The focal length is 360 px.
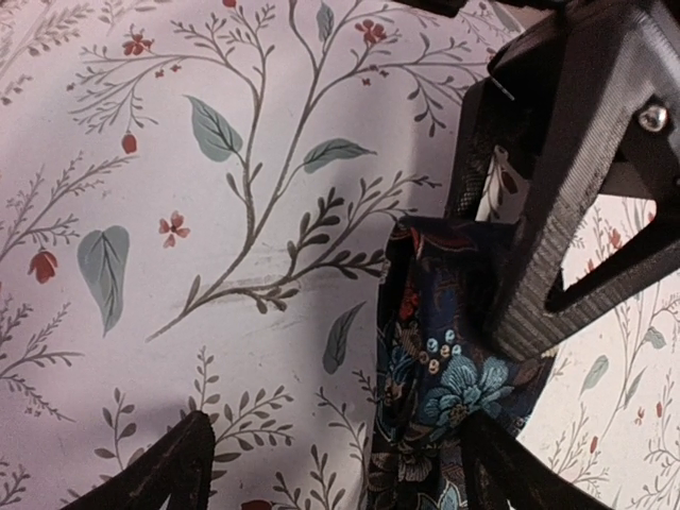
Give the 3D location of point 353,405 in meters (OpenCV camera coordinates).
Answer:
(0.005, 0.049, 0.107)

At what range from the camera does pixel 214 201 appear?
4.46 inches

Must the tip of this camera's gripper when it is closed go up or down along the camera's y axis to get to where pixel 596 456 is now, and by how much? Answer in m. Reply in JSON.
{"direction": "down", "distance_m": 0.047}

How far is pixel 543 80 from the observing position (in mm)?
92

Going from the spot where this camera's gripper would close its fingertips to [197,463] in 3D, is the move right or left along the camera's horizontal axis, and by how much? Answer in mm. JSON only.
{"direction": "left", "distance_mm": 38}

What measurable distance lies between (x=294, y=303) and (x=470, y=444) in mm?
68

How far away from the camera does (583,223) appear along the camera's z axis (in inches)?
5.95

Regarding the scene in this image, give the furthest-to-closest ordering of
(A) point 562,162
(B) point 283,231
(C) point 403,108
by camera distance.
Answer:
(C) point 403,108, (B) point 283,231, (A) point 562,162

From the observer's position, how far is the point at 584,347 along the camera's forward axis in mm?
134

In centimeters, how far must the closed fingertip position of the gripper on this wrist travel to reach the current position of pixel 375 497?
2.9

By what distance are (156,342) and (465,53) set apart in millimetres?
188

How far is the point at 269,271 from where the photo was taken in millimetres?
112

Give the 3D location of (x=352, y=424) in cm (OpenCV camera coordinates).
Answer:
(0.5, 5.5, 10.6)

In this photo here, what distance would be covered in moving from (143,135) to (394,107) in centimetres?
9.8

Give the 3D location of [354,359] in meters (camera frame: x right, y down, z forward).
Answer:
(0.006, 0.035, 0.111)

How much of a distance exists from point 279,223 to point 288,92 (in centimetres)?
5.3

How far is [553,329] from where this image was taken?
7.3 cm

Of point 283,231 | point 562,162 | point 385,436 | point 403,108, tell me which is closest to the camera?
point 562,162

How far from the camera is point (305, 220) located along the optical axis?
11.9 cm

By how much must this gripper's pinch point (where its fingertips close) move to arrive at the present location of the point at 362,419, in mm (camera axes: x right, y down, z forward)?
(8, 2, 13)

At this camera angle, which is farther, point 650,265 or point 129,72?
point 129,72

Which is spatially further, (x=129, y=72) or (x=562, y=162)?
(x=129, y=72)

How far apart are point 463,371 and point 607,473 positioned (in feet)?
0.46

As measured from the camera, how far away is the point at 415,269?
0.08m

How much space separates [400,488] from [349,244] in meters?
0.08

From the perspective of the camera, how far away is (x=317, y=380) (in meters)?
0.11

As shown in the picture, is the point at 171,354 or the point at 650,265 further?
the point at 171,354
